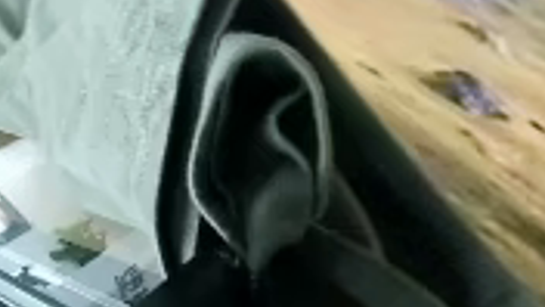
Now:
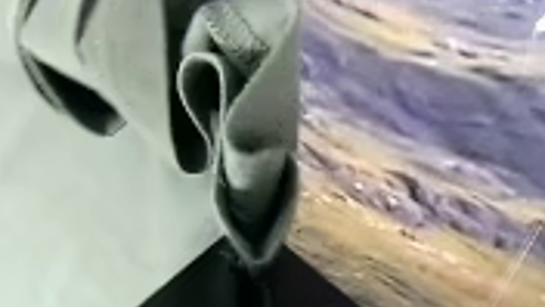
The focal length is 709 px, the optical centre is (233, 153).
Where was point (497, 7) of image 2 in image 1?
out of view
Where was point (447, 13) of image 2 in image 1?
out of view
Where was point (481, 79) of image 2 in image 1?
out of view
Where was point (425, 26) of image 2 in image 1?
out of view
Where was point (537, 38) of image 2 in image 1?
out of view
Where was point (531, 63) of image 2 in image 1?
out of view
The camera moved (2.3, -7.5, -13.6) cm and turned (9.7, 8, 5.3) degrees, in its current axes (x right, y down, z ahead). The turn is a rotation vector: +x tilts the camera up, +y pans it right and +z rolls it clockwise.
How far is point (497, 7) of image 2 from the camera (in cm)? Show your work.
Same point in image 1: out of view, so can't triangulate
Depth ≈ 22.0 cm
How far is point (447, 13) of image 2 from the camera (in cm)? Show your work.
Same point in image 1: out of view, so can't triangulate
Depth ≈ 22.9 cm
